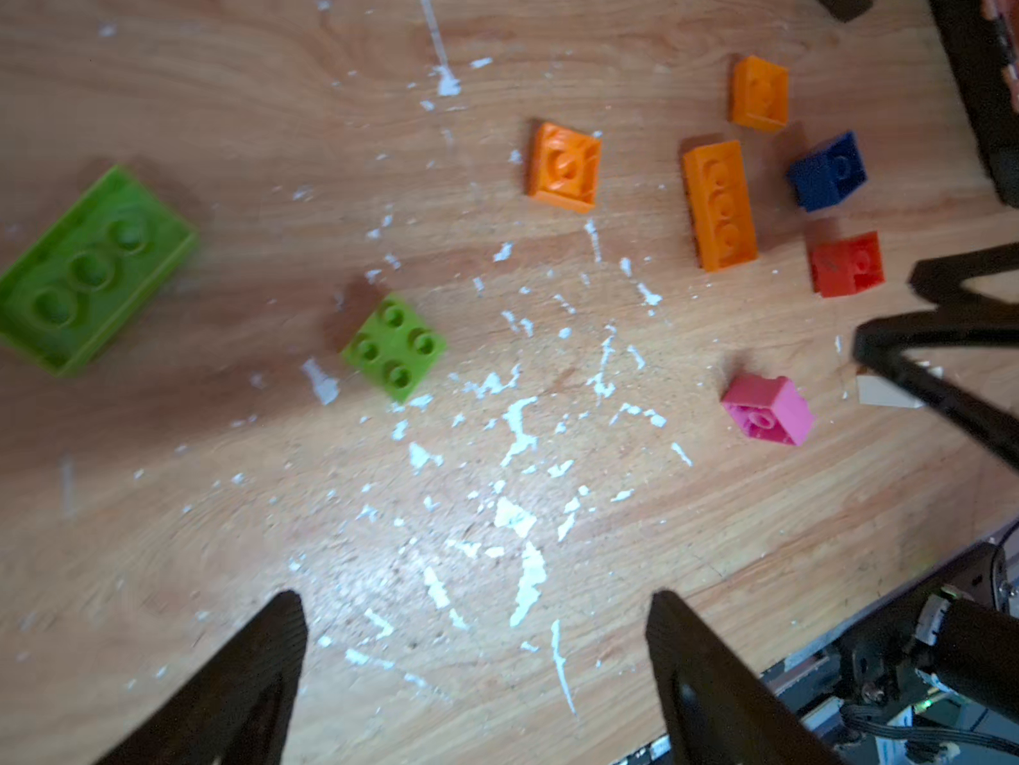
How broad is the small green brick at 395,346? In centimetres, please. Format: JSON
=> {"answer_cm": 3.2}
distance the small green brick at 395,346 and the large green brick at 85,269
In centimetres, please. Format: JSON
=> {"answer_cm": 10.9}
